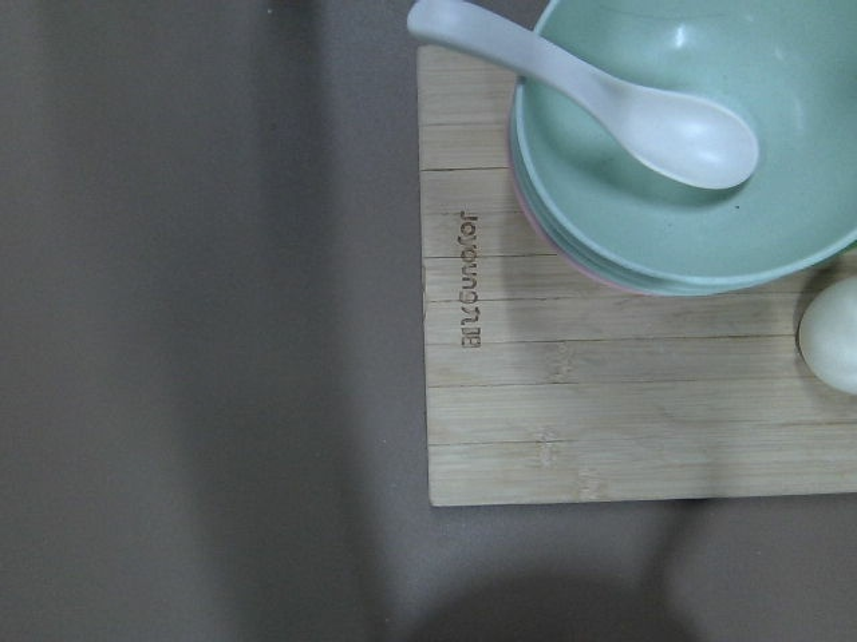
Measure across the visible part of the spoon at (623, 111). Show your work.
True span: about 15.4 cm
Edges: (407, 24), (756, 166)
Span in the image = sqrt((756 - 407)^2 + (166 - 24)^2) = 377 px
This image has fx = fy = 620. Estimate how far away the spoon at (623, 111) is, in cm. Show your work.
Distance from the camera = focal length * true span / span in the image = 620 * 15.4 / 377 = 25.3 cm
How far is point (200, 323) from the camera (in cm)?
33.6
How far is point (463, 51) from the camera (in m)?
0.224
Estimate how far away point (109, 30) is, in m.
0.327
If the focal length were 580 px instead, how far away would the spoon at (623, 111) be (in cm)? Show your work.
Distance from the camera = focal length * true span / span in the image = 580 * 15.4 / 377 = 23.7 cm
